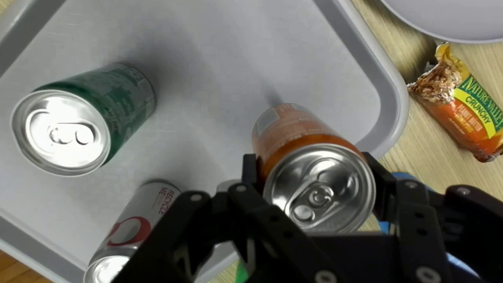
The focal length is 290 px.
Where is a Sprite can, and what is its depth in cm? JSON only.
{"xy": [129, 98], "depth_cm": 20.1}
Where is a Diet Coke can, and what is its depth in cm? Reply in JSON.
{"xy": [137, 228], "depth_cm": 22.5}
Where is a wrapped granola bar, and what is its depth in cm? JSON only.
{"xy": [468, 105], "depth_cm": 25.4}
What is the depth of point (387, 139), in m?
0.273
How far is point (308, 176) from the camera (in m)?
0.139
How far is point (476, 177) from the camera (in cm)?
31.4
